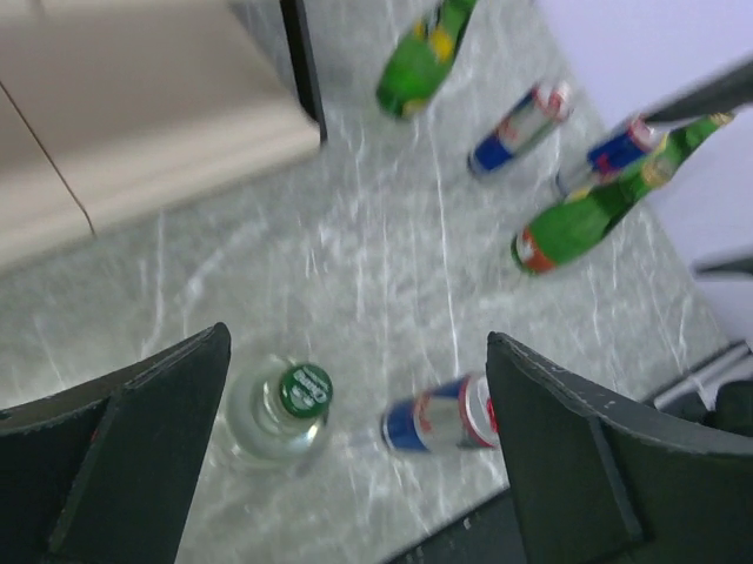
(1) Which direction, left or right, aligns the end effector with the green cap? Reply in plain English.
Solution: Horizontally, the green cap is offset from the gripper to the left.
(2) How much do the fingers need to go left or right to get in line with the blue-silver can? [mm] Reply in plain English.
Solution: Measured sideways from the fingers, the position of the blue-silver can is 52 millimetres to the right.
(3) tcp to the blue-silver can along the approach axis, how far
[mm] Reply in plain English.
Solution: Ignoring sideways offset, the blue-silver can is ahead of the fingertips along the tool axis by 54 millimetres.
